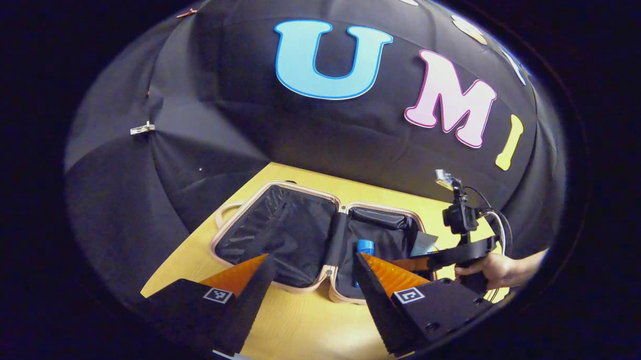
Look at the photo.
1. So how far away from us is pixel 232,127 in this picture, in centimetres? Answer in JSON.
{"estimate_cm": 53.0}
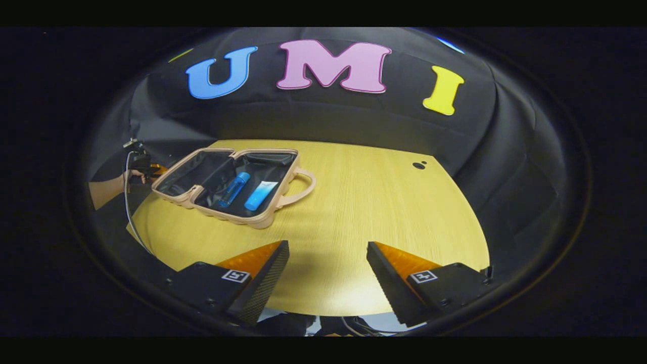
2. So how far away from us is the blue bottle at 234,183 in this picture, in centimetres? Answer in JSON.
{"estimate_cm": 40.3}
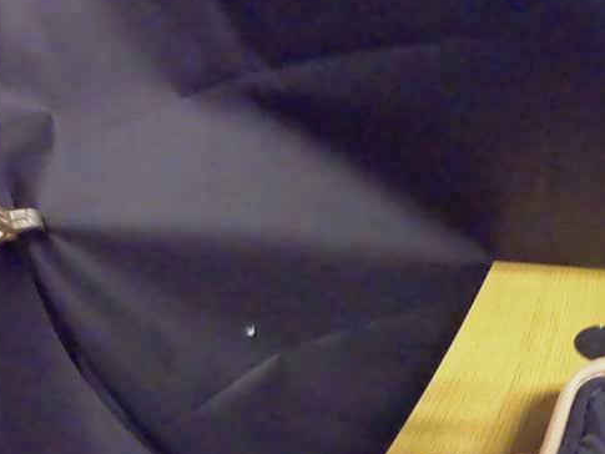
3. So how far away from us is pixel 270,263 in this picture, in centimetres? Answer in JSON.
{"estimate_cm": 39.4}
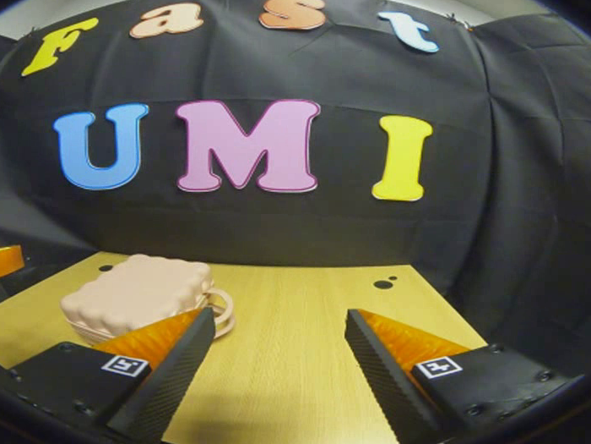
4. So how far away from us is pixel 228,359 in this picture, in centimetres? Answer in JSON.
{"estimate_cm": 43.0}
